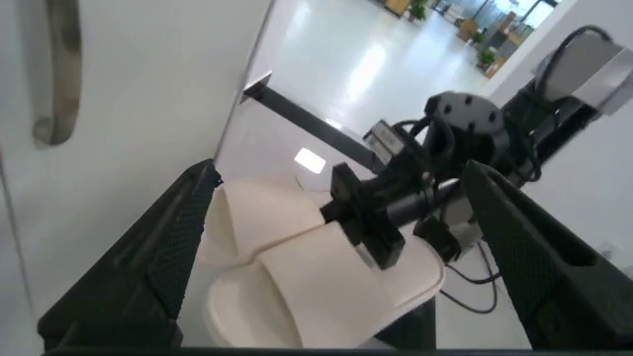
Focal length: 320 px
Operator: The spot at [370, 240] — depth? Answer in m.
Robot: ~0.308m
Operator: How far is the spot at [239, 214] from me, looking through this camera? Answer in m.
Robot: ~0.283m
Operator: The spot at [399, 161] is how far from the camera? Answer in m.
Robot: ~0.314m
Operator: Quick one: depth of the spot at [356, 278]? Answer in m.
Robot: ~0.251m
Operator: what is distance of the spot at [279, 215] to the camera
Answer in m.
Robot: ~0.289m
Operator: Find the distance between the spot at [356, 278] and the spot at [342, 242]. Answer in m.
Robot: ~0.031m
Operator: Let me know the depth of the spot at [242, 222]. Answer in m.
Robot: ~0.278m
